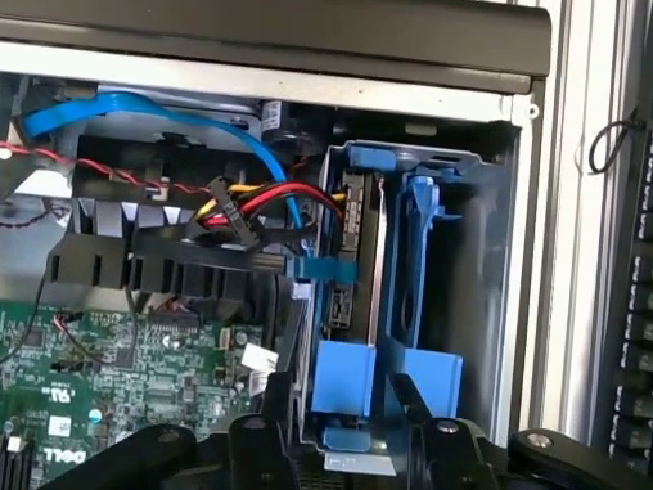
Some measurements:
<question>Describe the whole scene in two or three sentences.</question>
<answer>The photo looks into an open computer case with a green circuit board on the left and a metal bay holding blue plastic brackets on the right. A wide blue cable and a bundle of red, yellow and black wires run toward the bay. Black gripper fingers reach in from the bottom edge.</answer>
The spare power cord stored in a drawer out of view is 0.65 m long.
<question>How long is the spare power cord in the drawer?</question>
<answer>0.65 m</answer>
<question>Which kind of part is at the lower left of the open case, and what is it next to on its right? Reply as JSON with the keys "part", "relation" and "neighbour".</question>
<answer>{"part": "green circuit board", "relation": "to the left of", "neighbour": "metal drive bay"}</answer>
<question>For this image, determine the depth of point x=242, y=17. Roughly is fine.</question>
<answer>approximately 7 in</answer>
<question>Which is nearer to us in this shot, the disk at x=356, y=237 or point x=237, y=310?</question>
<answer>the disk at x=356, y=237</answer>
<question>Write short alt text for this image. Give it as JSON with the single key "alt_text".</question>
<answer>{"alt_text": "Black gripper fingers over an open computer case with colourful wiring and blue drive brackets"}</answer>
